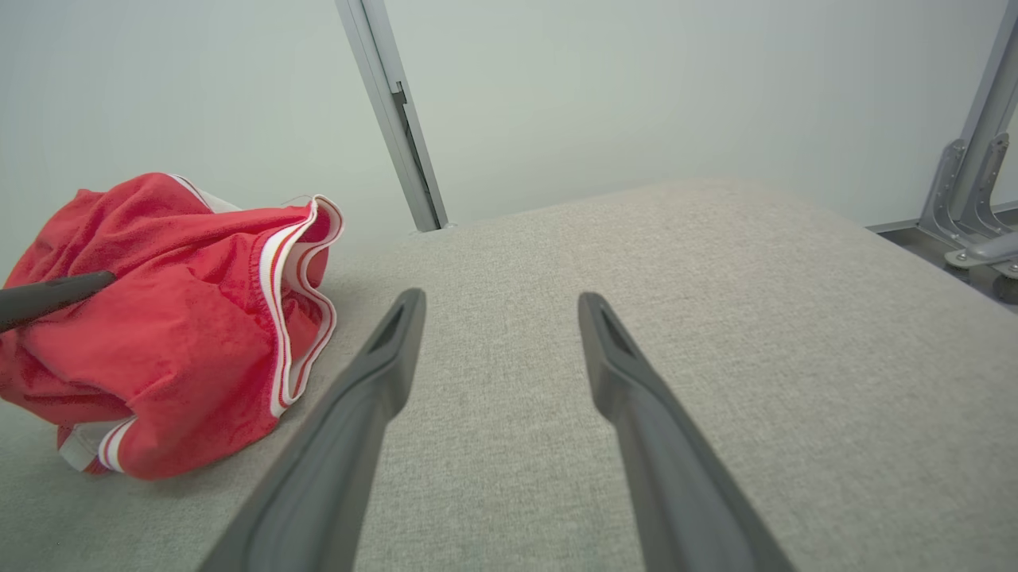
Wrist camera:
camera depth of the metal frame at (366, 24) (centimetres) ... 57.4
